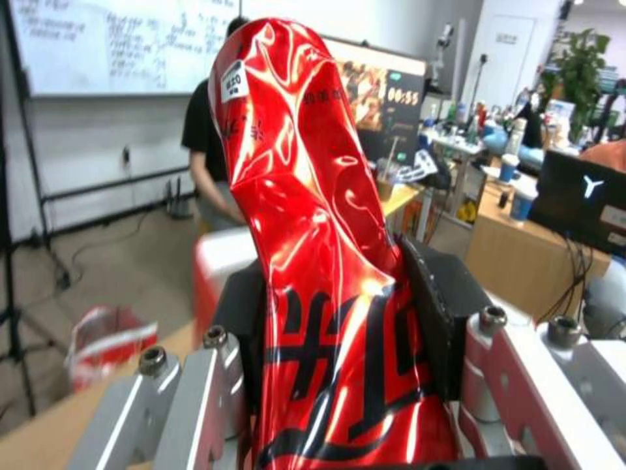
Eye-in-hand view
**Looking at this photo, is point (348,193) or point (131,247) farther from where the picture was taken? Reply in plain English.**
Point (131,247) is the more distant one.

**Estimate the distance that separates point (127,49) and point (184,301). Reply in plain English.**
About 4.4 ft.

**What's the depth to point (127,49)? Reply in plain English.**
It's roughly 7.0 ft from the lens.

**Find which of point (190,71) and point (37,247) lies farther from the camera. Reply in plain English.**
Point (190,71) is further.

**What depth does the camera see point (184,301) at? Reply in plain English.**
Maybe 6.6 ft.

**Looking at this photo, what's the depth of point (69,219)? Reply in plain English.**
About 7.5 ft.

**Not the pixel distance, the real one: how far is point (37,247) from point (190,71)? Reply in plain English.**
4.7 ft

